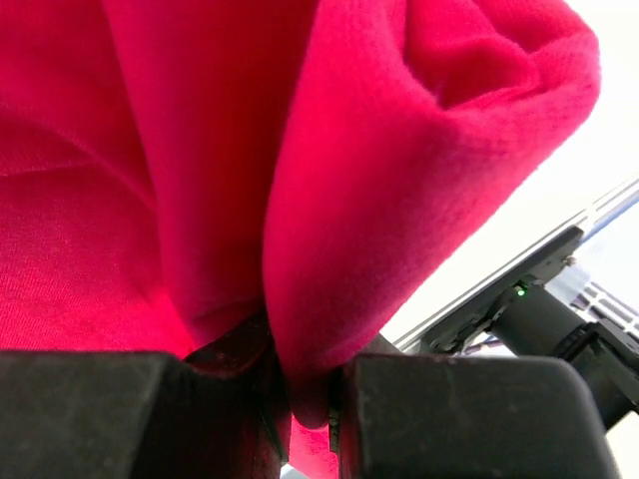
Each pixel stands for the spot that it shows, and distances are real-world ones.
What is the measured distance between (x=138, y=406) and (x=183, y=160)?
0.249 feet

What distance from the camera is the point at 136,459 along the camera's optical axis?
1.13 inches

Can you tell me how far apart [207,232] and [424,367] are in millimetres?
84

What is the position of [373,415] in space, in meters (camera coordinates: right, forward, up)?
(0.004, 0.031, -0.014)

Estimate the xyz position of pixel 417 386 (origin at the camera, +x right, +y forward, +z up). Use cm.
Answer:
(0.7, 3.2, -1.2)

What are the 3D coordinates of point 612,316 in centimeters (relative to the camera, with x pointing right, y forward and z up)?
(46.0, 62.5, -12.8)

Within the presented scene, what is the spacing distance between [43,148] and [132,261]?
43 mm

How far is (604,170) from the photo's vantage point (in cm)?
33.6

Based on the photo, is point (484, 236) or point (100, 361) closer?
point (100, 361)

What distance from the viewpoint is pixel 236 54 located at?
3.50 inches

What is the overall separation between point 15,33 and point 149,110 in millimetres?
27

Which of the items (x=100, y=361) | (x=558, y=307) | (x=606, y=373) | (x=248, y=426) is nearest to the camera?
(x=100, y=361)

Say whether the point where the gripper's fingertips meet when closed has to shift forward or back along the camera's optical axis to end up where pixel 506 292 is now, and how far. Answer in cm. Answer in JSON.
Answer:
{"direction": "forward", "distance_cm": 19.3}

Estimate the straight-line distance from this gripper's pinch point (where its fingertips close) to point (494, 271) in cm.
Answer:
23.5

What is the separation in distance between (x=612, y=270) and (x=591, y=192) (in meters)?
0.341

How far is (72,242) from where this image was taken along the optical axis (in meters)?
0.109

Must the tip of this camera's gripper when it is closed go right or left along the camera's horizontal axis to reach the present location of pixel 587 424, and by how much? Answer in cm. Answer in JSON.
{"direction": "right", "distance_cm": 2.6}

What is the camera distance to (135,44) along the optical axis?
84mm

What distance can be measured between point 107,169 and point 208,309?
0.156 feet

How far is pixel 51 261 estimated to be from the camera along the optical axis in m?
0.108

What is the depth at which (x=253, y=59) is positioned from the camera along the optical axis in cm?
9.0

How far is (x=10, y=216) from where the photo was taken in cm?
9.6

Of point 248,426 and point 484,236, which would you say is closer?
point 248,426

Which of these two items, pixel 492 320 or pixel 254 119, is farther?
pixel 492 320

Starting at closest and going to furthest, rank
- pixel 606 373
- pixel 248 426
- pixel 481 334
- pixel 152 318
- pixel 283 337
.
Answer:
pixel 248 426 → pixel 283 337 → pixel 152 318 → pixel 606 373 → pixel 481 334

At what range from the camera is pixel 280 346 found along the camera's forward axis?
0.260ft

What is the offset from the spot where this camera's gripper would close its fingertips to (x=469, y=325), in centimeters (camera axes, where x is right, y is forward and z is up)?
(13.1, 19.8, -6.0)
